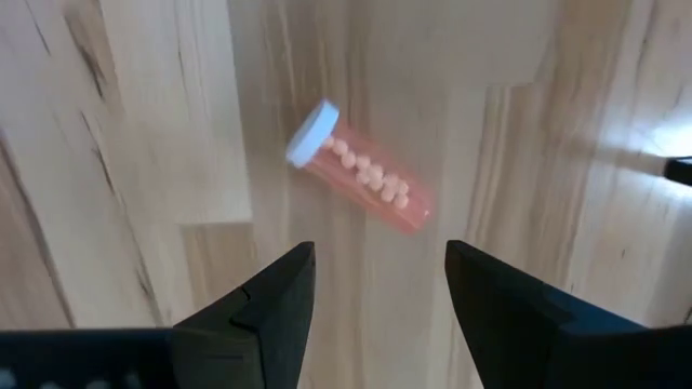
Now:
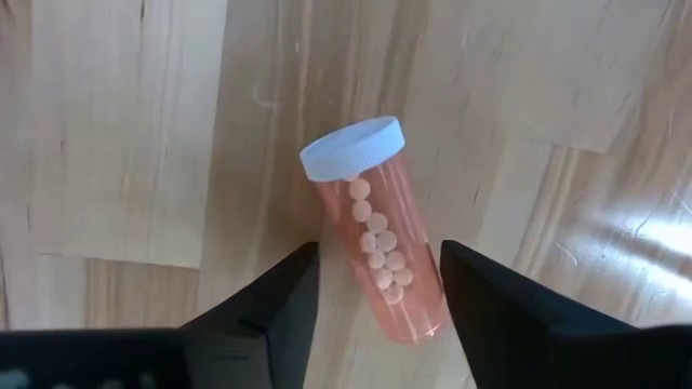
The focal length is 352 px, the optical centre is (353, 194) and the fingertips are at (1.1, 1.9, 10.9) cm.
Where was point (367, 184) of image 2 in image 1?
[344, 142]
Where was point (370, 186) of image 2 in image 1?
[346, 142]
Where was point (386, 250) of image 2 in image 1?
[380, 174]
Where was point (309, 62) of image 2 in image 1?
[293, 66]
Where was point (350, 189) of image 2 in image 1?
[334, 149]
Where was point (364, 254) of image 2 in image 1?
[364, 184]
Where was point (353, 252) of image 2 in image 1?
[352, 190]
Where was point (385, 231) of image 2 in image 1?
[372, 165]
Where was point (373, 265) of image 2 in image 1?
[374, 188]
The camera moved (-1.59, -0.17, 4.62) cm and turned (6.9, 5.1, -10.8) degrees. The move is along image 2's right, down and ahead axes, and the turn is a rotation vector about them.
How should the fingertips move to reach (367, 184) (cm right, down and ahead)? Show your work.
In image 1: (344, 142)
Lens distortion: small
Corrected for the turn = (344, 142) rotated by (-6.9, -5.1, 10.8) degrees = (319, 181)
Parallax in x = 319 - 367 = -48 px
Pixels from centre = 319 - 353 = -34 px
Depth = (focal length · move right - pixels from centre · move ahead) / parallax = (352 · (-1.59) - (-34) · 4.62) / (-48) = (-559.68 - (-157.08)) / (-48) = -402.6 / (-48) = 8.4 cm
Right of the camera = (x - centre x) · depth / focal length = (367 - 353) · 8.4 / 352 = 0.3 cm
Down from the camera = (y - centre y) · depth / focal length = (184 - 194) · 8.4 / 352 = -0.2 cm
Offset = (right, down, depth) - fingertips = (0.3, -0.2, 8.4) - (1.1, 1.9, 10.9) = (-0.8, -2.1, -2.5) cm
Would closing now pinch that exact spot? no
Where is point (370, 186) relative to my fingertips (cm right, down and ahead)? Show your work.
In image 1: (346, 142)
Lens distortion: small
Corrected for the turn = (346, 142) rotated by (-6.9, -5.1, 10.8) degrees = (321, 181)
Parallax in x = 321 - 370 = -49 px
Pixels from centre = 321 - 353 = -32 px
Depth = (focal length · move right - pixels from centre · move ahead) / parallax = (352 · (-1.59) - (-32) · 4.62) / (-49) = (-559.68 - (-147.84)) / (-49) = -411.84 / (-49) = 8.4 cm
Right of the camera = (x - centre x) · depth / focal length = (370 - 353) · 8.4 / 352 = 0.4 cm
Down from the camera = (y - centre y) · depth / focal length = (186 - 194) · 8.4 / 352 = -0.2 cm
Offset = (right, down, depth) - fingertips = (0.4, -0.2, 8.4) - (1.1, 1.9, 10.9) = (-0.7, -2.1, -2.5) cm
Would closing now pinch that exact spot? no
